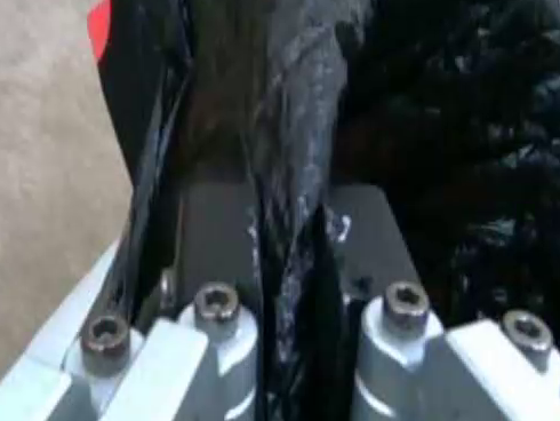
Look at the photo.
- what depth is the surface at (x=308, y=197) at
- Approx. 10.7 cm.
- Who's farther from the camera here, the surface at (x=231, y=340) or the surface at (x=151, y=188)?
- The surface at (x=151, y=188).
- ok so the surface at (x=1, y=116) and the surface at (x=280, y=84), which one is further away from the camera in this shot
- The surface at (x=1, y=116).
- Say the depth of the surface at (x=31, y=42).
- Approx. 62.4 cm.
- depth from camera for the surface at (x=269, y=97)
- Approx. 11.1 cm.
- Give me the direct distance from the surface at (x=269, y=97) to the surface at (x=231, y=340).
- Approx. 3.9 cm.
